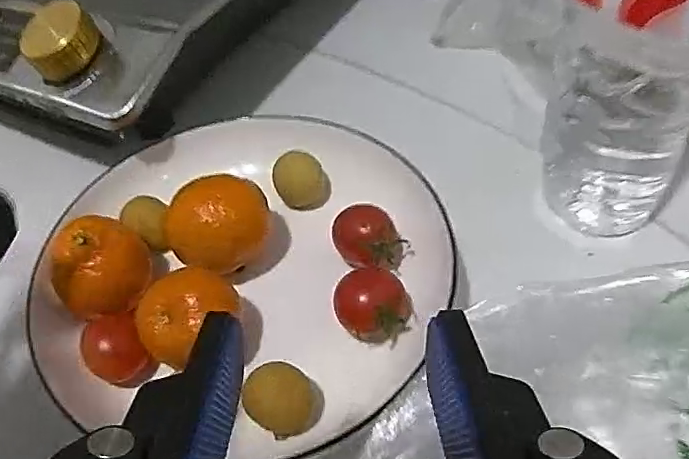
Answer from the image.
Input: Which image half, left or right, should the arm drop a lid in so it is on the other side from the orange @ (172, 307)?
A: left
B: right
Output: B
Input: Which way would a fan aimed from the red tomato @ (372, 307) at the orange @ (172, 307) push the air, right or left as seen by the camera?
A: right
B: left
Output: B
